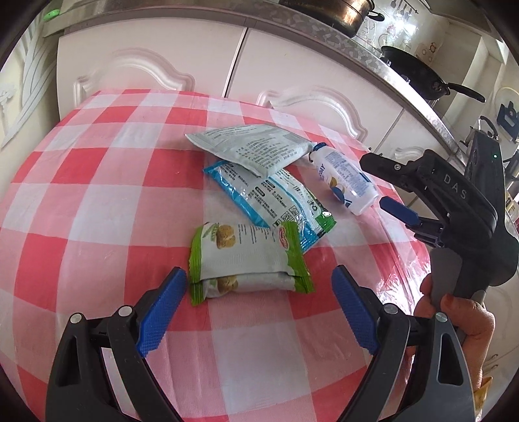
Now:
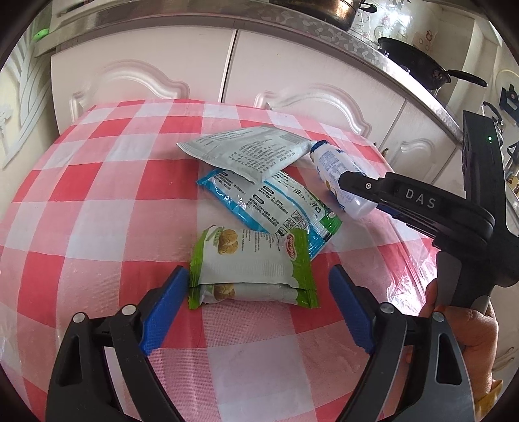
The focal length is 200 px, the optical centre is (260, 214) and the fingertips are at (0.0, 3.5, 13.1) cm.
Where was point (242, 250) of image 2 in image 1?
[240, 243]
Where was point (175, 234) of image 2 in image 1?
[183, 221]
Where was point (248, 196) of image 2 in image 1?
[251, 188]
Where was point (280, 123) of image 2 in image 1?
[281, 122]
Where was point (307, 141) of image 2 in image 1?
[307, 142]
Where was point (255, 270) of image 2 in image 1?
[255, 261]
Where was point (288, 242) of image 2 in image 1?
[281, 233]
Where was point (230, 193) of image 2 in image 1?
[234, 184]
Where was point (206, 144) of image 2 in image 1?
[214, 138]
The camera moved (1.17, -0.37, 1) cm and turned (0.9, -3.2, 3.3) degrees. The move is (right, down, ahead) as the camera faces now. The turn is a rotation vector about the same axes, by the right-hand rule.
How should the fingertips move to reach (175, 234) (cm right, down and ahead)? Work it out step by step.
Same point in image 1: (183, 221)
Lens distortion: too large to triangulate
Depth ≈ 13.6 cm
Right of the camera ≈ -6.2 cm
Down from the camera ≈ 1.4 cm
Offset = (right, down, depth) − fingertips = (-6.2, 1.4, 13.6) − (0.0, 3.5, 13.1) = (-6.2, -2.1, 0.5) cm
Would the fingertips close on that exact spot? no
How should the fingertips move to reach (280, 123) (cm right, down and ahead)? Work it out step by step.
Same point in image 1: (281, 122)
Lens distortion: small
With the camera's turn undone = (281, 122) rotated by (-0.9, 3.2, -3.3) degrees = (287, 124)
Shift in x = 287 − 280 = 7 px, too small to triangulate
Depth ≈ 30.9 cm
Right of the camera ≈ 3.3 cm
Down from the camera ≈ -15.3 cm
Offset = (right, down, depth) − fingertips = (3.3, -15.3, 30.9) − (0.0, 3.5, 13.1) = (3.3, -18.8, 17.8) cm
Would the fingertips close on that exact spot? no
